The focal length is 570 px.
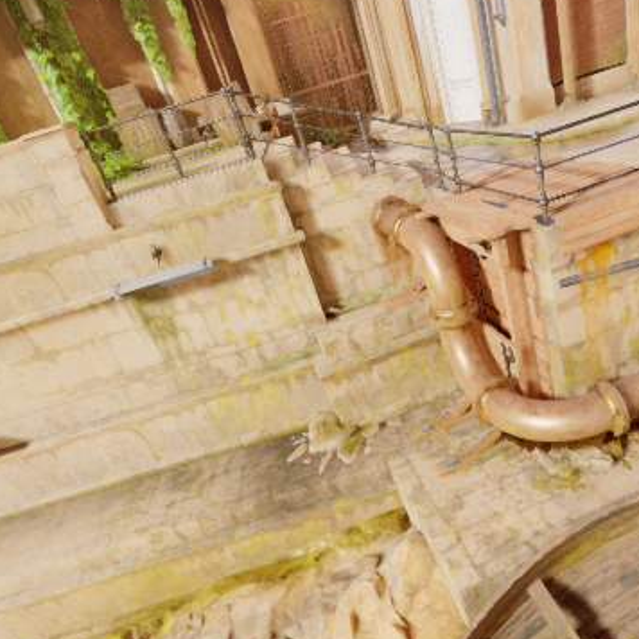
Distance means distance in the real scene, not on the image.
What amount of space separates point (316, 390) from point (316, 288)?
1.82m

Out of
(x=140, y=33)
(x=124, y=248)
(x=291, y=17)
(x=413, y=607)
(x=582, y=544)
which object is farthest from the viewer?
(x=291, y=17)

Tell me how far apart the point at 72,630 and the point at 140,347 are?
4871mm

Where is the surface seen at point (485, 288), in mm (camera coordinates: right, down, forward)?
(2529, -449, 8477)

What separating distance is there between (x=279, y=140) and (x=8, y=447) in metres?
7.40

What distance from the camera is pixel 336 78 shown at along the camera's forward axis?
1602cm

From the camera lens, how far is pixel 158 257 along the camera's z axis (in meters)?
9.59

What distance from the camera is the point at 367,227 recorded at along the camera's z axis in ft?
32.0

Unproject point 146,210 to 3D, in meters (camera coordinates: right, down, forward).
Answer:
(-2.58, -1.60, 9.45)

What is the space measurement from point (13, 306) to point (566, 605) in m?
9.25

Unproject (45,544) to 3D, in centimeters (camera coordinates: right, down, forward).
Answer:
(-447, 379, 988)

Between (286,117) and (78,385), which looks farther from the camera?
(286,117)

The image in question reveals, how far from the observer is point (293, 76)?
15933mm

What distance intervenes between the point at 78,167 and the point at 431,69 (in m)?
8.54

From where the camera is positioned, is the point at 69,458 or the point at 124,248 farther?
the point at 69,458

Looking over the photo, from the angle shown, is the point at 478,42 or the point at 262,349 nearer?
the point at 262,349

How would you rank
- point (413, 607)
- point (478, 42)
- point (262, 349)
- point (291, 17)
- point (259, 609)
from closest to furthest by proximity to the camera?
1. point (413, 607)
2. point (259, 609)
3. point (262, 349)
4. point (478, 42)
5. point (291, 17)

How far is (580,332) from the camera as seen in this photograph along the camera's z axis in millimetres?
6850

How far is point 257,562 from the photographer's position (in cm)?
939

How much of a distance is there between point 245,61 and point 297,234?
6.52 m

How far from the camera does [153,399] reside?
10.5 meters

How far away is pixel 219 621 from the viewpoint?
871 centimetres

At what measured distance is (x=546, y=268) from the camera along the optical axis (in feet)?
21.5
